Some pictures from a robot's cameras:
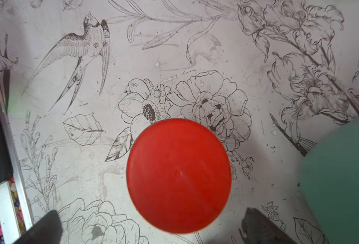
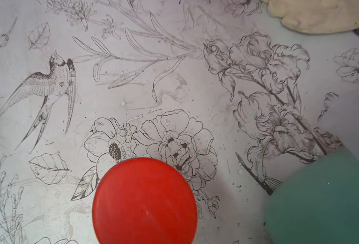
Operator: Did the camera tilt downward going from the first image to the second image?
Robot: No.
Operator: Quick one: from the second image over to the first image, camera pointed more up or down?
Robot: Down.
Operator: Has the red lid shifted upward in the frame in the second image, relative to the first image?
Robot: No.
